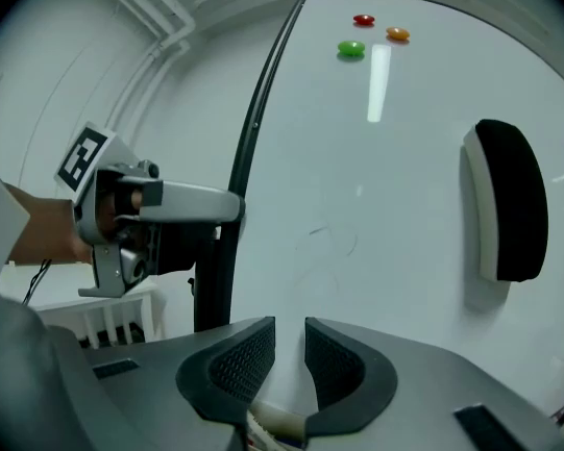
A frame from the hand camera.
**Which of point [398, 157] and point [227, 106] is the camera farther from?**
Point [227, 106].

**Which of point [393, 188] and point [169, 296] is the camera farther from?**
Point [169, 296].

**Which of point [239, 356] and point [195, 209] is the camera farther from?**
Point [195, 209].

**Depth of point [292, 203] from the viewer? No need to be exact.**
Around 12 centimetres.

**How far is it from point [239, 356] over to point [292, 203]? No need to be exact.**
Around 11 centimetres.

